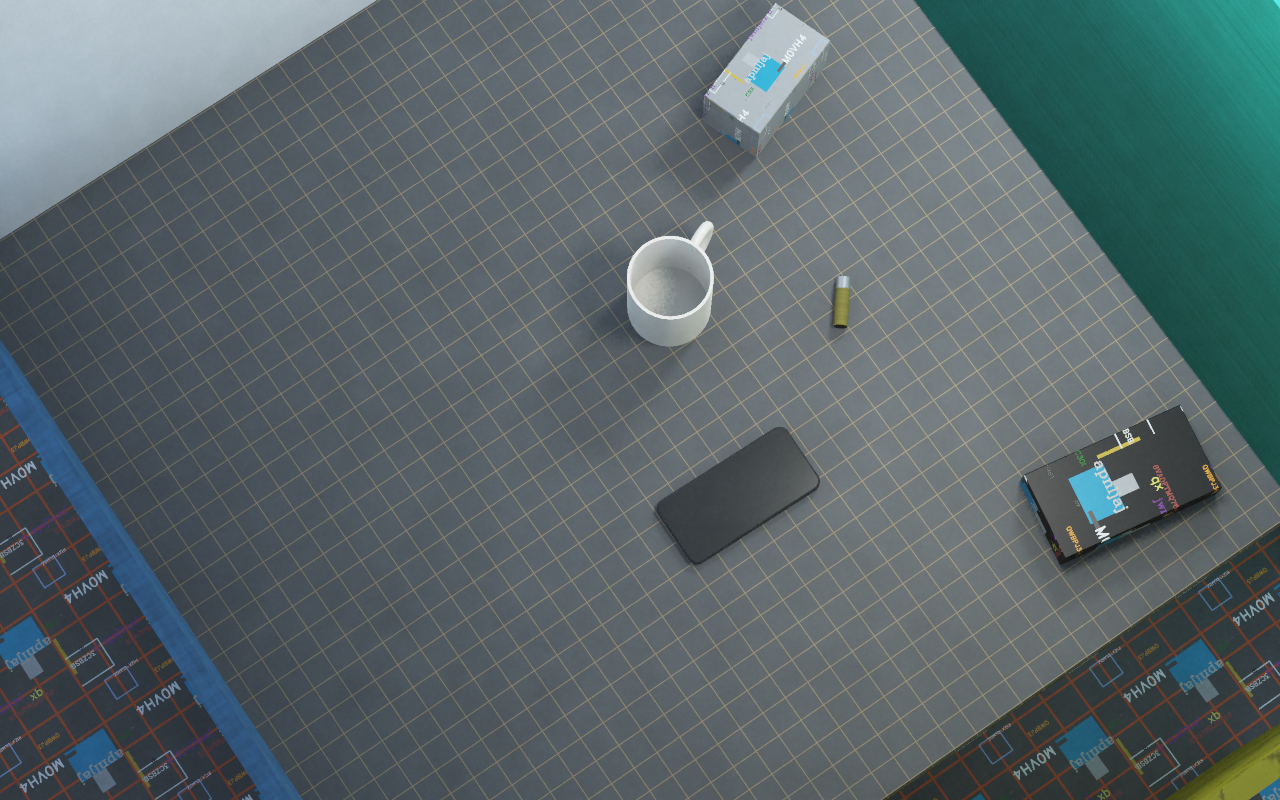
The box seen at (x=1120, y=484): how wide in feet?
Answer:
Around 0.3 feet
Find the distance between the box seen at (x=1120, y=484) and the mug seen at (x=671, y=288). (in feet)
Answer:
Around 1.6 feet
I'd like the distance from the camera to the battery. (in feet)
Answer:
Around 9.5 feet
the mug, width
(in feet)
Answer:
Around 0.3 feet
